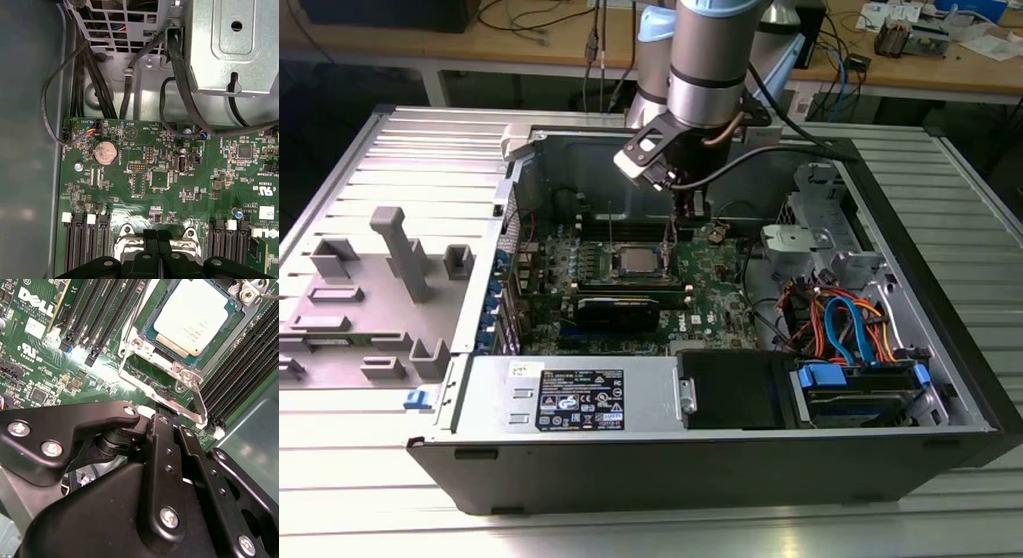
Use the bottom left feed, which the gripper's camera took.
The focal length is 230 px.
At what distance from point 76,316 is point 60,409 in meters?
0.102

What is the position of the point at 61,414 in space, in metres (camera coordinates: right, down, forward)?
(-0.030, -0.002, 0.091)

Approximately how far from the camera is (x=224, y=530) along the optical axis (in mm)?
69

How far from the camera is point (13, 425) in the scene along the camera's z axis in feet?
0.239

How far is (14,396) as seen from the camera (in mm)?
206

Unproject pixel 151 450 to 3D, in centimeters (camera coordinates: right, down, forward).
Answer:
(0.5, 1.3, 9.6)

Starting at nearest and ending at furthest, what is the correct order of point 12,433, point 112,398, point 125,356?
1. point 12,433
2. point 125,356
3. point 112,398

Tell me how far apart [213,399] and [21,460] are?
167 mm

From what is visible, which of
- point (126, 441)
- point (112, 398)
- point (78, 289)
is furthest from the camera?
point (112, 398)

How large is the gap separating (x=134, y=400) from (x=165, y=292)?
88 mm

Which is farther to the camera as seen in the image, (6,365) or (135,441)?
(6,365)

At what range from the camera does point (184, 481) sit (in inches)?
3.84

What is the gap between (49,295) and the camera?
164mm

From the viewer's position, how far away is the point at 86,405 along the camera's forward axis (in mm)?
104

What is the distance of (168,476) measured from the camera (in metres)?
0.083

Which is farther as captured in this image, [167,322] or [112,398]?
[112,398]

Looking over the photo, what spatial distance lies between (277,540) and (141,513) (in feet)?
0.184

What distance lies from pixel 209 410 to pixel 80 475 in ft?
0.541

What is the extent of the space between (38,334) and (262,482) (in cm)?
19.8

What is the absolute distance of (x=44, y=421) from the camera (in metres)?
0.082

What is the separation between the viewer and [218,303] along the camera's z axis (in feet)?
0.514

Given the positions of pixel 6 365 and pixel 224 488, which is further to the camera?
pixel 6 365

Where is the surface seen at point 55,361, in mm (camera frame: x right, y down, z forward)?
(-68, -47, 188)
